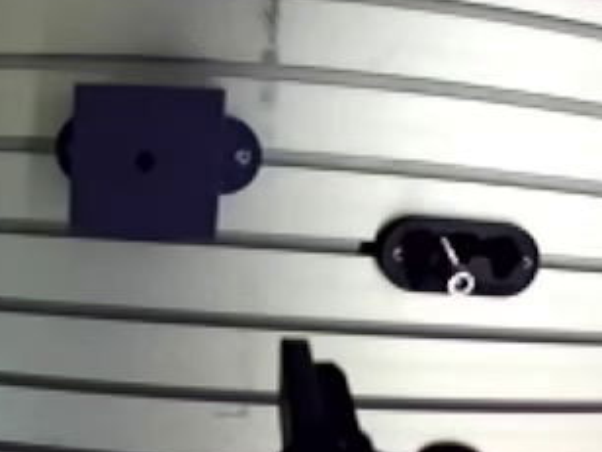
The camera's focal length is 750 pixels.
Q: Estimate depth: pixel (483, 306).
1: 32.3 centimetres 2: 22.3 centimetres 3: 46.8 centimetres
A: 3
Q: Say how far pixel (167, 208) is from pixel (323, 288).
1: 12.8 centimetres 2: 8.0 centimetres
A: 1
Q: Along the viewing direction, how far away is pixel (73, 67)?
1: 42.4 centimetres 2: 161.6 centimetres 3: 82.8 centimetres 4: 315.5 centimetres
A: 1
Q: Quick one: depth of pixel (167, 208)?
1: 25.3 centimetres 2: 53.7 centimetres 3: 36.8 centimetres
A: 3
Q: What's the z-distance of pixel (323, 288) from the camera?
1: 91.8 centimetres 2: 370.8 centimetres 3: 184.5 centimetres 4: 45.7 centimetres
A: 4
Q: Camera distance of pixel (403, 402)?
1: 22.8 centimetres 2: 10.8 centimetres 3: 47.9 centimetres
A: 3
